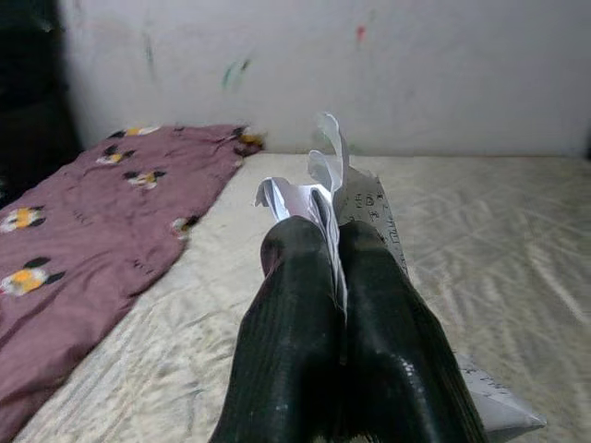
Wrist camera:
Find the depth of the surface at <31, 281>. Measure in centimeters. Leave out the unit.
77.3
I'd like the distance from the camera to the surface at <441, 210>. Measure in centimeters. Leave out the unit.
92.8
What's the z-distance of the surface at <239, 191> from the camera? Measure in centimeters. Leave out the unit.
109.4
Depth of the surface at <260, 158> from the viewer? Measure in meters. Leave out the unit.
1.302
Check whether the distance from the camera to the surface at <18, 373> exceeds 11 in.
Yep
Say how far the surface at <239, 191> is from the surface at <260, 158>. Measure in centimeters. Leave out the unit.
24.9
